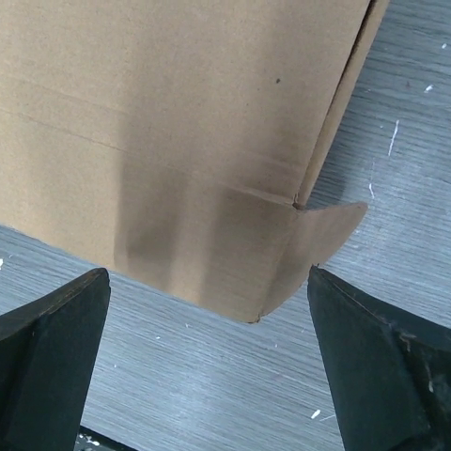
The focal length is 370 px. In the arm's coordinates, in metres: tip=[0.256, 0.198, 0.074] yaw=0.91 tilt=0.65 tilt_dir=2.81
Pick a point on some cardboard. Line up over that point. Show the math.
Cardboard: at (149, 136)
Where the gripper would land: (204, 273)
Gap right in the image ≈ -0.018 m
Gap up in the image ≈ 0.054 m
Image right, in the arm's axes = (cos(yaw), sin(yaw)) = (cos(0.91), sin(0.91)) = (0.614, 0.790)
Image up, in the arm's axes = (-sin(yaw), cos(yaw)) = (-0.790, 0.614)
Move = gap right × image right + gap up × image up = -0.018 × (0.614, 0.790) + 0.054 × (-0.790, 0.614) = (-0.054, 0.019) m
Goal = tip + move = (0.256, 0.198) + (-0.054, 0.019) = (0.202, 0.217) m
Length of the move = √((-0.054)² + 0.019²) = 0.057 m
Lined up before moving (within 0.02 m)? 0.057 ≥ 0.02, so no
